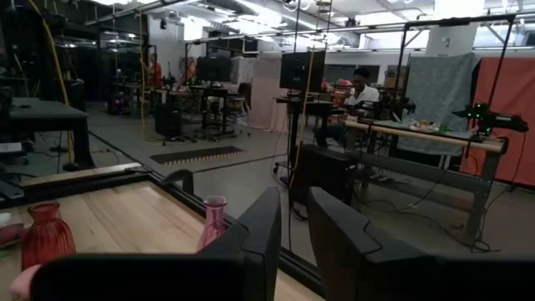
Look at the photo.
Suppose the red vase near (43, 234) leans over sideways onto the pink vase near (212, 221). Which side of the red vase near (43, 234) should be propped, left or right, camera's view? right
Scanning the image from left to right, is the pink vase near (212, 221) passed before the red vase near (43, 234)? no
